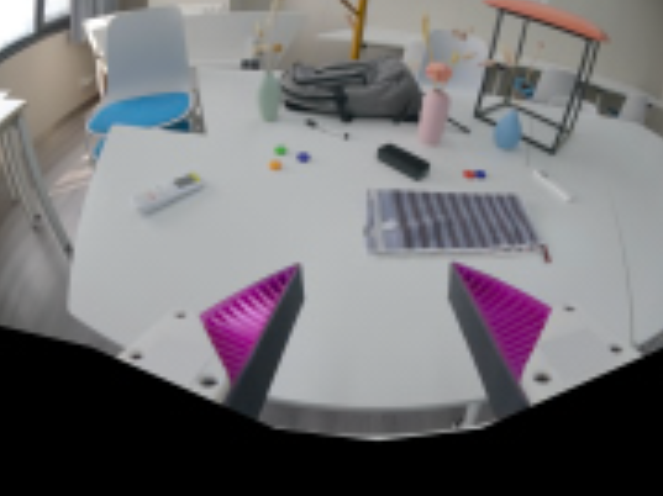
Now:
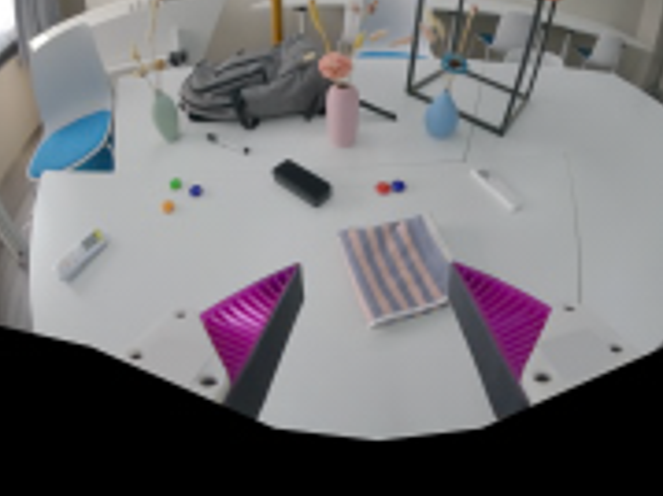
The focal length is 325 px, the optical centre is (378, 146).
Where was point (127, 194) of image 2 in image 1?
[226, 152]
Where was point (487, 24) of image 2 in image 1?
[530, 76]
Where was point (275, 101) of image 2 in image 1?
[372, 102]
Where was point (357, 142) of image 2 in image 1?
[441, 143]
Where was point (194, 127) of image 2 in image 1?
[291, 114]
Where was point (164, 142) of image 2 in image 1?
[262, 120]
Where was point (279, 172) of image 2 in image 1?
[382, 151]
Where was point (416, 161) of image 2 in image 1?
[490, 161]
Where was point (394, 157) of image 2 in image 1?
[472, 156]
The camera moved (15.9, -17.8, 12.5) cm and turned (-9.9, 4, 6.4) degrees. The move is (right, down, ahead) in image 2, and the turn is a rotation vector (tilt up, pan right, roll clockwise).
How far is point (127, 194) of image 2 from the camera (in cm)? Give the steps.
Match in image 1: (226, 152)
Lens distortion: too large to triangulate
Estimated depth ~ 58.4 cm
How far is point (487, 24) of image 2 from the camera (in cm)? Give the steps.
Match in image 1: (530, 76)
Lens distortion: too large to triangulate
Estimated depth ~ 304.7 cm
